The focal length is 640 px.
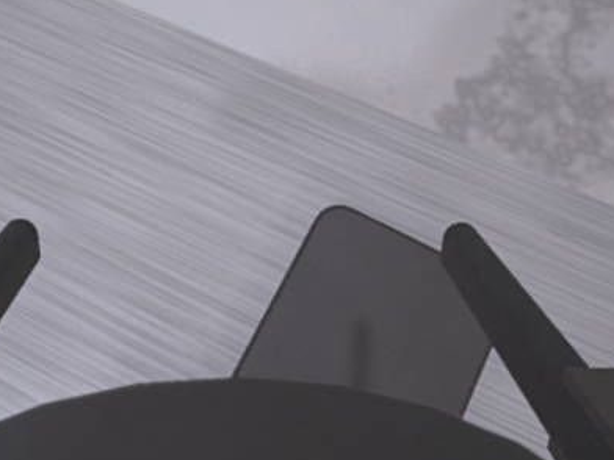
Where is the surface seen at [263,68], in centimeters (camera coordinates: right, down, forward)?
(-1.7, -6.5, 25.1)

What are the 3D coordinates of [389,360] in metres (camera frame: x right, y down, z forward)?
(0.026, 0.042, 0.215)

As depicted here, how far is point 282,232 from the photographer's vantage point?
23.3 centimetres

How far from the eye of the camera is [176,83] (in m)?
0.25

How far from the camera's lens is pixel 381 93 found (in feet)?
0.82

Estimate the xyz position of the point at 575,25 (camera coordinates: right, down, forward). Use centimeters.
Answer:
(10.7, -8.2, 26.4)

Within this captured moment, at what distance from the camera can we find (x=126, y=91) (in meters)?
0.24

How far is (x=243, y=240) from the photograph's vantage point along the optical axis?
0.759 feet

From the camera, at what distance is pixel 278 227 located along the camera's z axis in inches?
9.19

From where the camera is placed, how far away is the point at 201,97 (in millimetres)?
246

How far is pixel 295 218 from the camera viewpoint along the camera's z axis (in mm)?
235

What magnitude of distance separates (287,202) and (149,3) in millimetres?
105

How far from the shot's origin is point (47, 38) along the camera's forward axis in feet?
0.82
